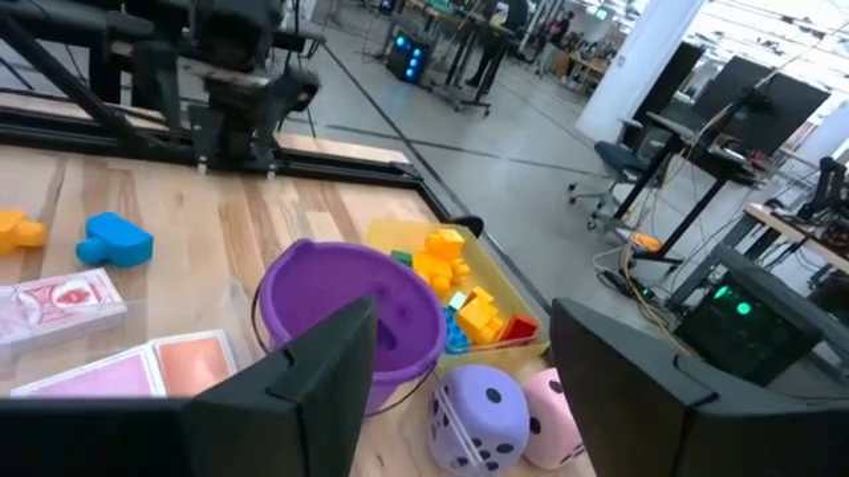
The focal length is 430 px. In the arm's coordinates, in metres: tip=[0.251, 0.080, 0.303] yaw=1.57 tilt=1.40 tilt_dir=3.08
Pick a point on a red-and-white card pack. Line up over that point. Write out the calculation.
Red-and-white card pack: pixel (57, 309)
Where the gripper would land: below the image
Gap right in the image ~ -0.261 m
Gap up in the image ~ 0.215 m
Image right, in the arm's axes = (cos(yaw), sin(yaw)) = (cos(1.57), sin(1.57)) = (0.001, 1.000)
Image up, in the arm's axes = (-sin(yaw), cos(yaw)) = (-1.000, 0.001)
Move = gap right * image right + gap up * image up = -0.261 * (0.001, 1.000) + 0.215 * (-1.000, 0.001) = (-0.215, -0.261) m
Target = tip + move = (0.251, 0.080) + (-0.215, -0.261) = (0.036, -0.181) m
Length of the move = sqrt((-0.215)**2 + (-0.261)**2) = 0.338 m
Lined up before moving (within 0.02 m)? 0.338 >= 0.02, so no
